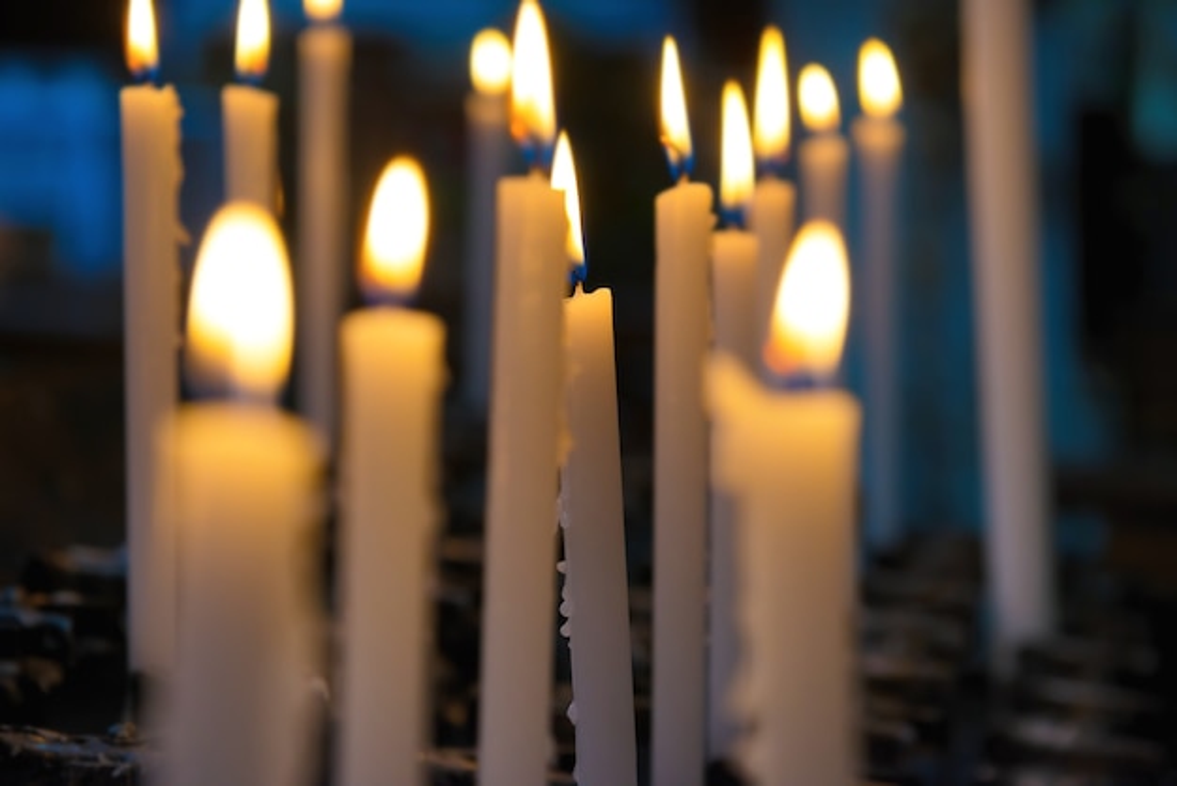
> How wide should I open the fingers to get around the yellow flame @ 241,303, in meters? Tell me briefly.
Width-wise, the yellow flame @ 241,303 comes in at 0.016 meters.
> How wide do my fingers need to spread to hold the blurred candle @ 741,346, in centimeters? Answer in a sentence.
A grasp on the blurred candle @ 741,346 requires a jaw opening of about 1.0 centimeters.
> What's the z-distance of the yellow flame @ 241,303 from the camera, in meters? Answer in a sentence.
Relative to the camera, the yellow flame @ 241,303 sits at a depth of 0.346 meters.
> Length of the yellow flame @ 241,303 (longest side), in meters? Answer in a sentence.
The physical length of the yellow flame @ 241,303 comes to roughly 0.030 meters.
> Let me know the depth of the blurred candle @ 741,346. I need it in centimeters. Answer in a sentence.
In camera coordinates, the blurred candle @ 741,346 has a depth of 55.3 centimeters.
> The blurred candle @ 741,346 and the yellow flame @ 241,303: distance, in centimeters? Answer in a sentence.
The segment joining the blurred candle @ 741,346 and the yellow flame @ 241,303 has a length of 22.6 centimeters.
